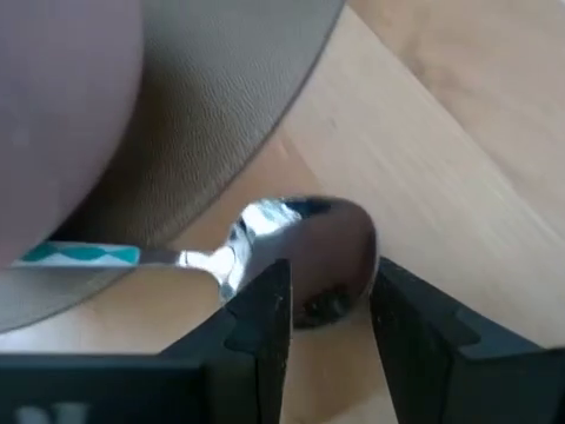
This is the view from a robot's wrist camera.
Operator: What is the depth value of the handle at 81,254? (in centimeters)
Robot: Its depth is about 14.4 cm.
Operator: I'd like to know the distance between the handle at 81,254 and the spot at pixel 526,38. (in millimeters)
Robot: Estimated: 171 mm.
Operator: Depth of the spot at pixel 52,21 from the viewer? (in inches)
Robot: The camera is 3.7 in from the spot at pixel 52,21.
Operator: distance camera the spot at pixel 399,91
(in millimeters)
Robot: The camera is 129 mm from the spot at pixel 399,91.
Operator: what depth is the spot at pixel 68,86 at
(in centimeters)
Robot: 10.3 cm, roughly.
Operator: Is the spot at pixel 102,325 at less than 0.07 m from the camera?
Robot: No
